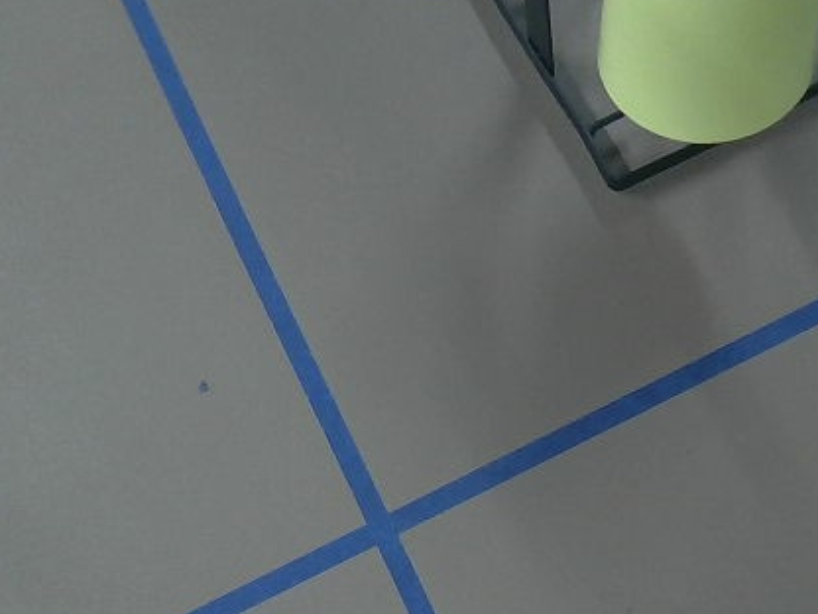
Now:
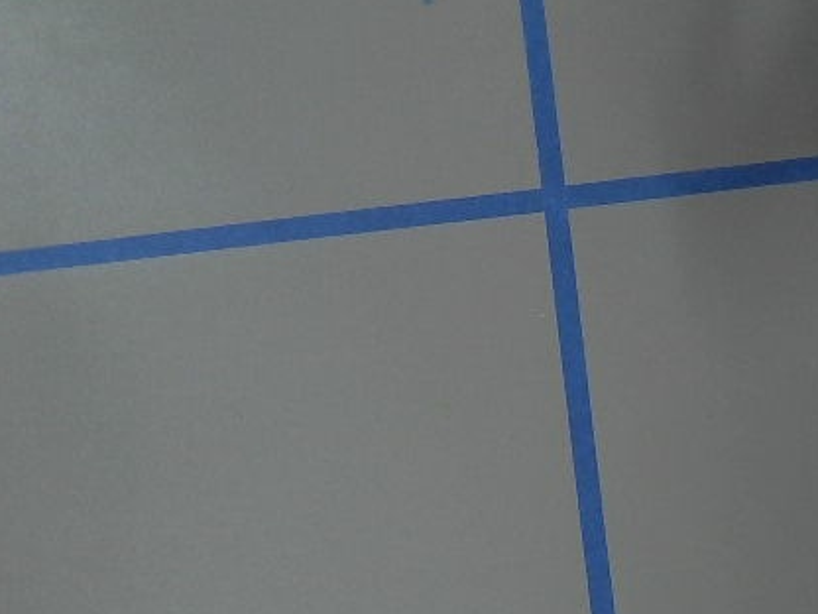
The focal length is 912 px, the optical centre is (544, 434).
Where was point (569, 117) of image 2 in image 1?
[370, 448]
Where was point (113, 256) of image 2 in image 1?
out of view
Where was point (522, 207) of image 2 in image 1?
[354, 548]
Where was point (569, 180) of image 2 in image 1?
[390, 507]
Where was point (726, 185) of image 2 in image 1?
[537, 460]
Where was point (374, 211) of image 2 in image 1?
[218, 602]
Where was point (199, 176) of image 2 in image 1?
out of view
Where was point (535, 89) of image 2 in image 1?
[330, 434]
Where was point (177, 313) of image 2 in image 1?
out of view
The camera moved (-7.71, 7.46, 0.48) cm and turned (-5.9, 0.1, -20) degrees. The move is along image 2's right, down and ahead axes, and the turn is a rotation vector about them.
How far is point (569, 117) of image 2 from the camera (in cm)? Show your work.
Match in image 1: (370, 448)
Lens distortion: small
Without the rotation = (370, 448) rotated by (5.9, -0.1, 20) degrees = (389, 295)
Disparity in x = 389 - 569 = -180 px
Pixels from centre = 389 - 544 = -155 px
Depth = (focal length * move right - pixels from centre * move ahead) / disparity = (912 * (-7.71) - (-155) * 0.48) / (-180) = (-7031.52 - (-74.4)) / (-180) = -6957.12 / (-180) = 38.7 cm
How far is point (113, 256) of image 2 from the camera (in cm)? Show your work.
Match in image 1: out of view, so can't triangulate
Depth ≈ 38.8 cm
